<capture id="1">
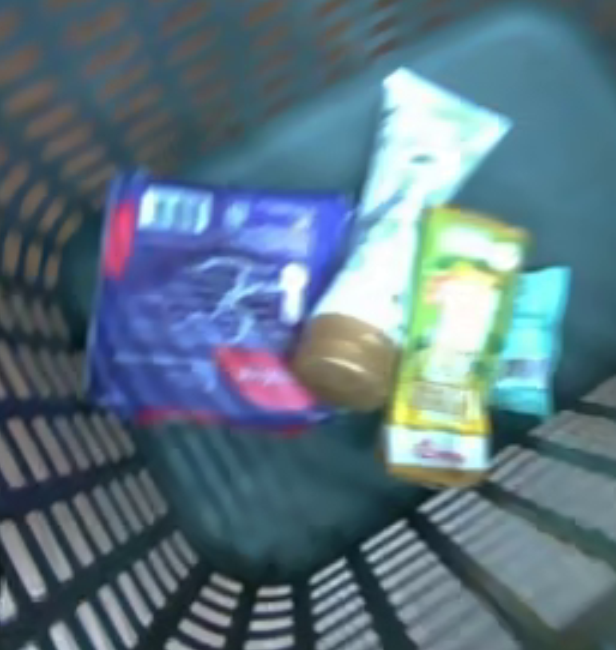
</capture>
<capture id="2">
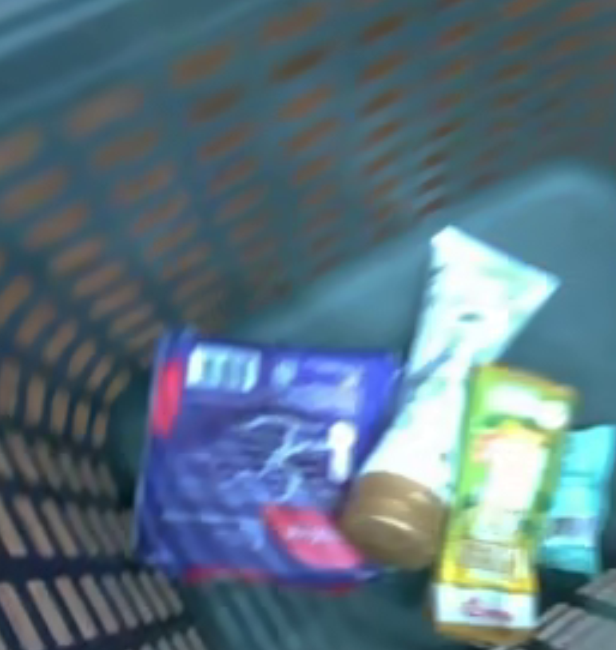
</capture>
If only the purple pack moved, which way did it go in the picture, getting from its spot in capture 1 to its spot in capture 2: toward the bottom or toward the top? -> toward the bottom
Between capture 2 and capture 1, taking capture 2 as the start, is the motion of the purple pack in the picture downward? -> no
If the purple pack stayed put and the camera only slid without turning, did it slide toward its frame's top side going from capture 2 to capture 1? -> no
